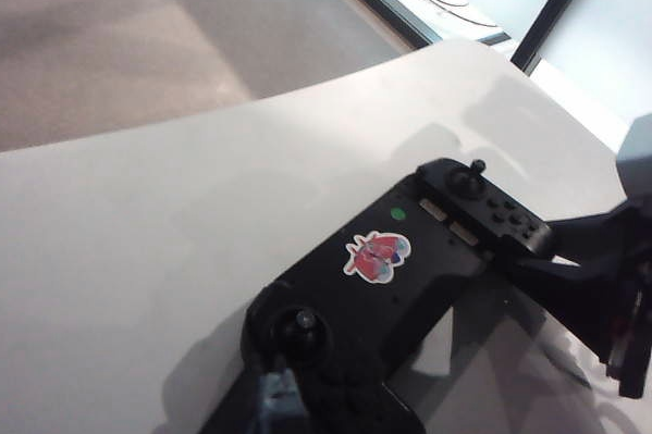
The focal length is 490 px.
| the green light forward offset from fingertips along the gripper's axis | 211 millimeters |
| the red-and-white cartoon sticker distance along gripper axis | 178 millimeters |
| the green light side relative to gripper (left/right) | right |
